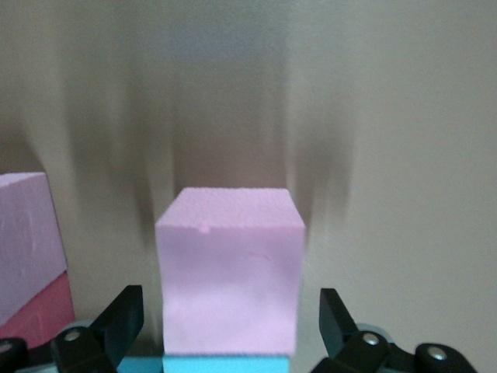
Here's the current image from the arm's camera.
**Question:** Work out how far the gripper fingertips are from the pink cube at (231, 268). [centimeters]
**Answer:** About 5.5 cm straight-line.

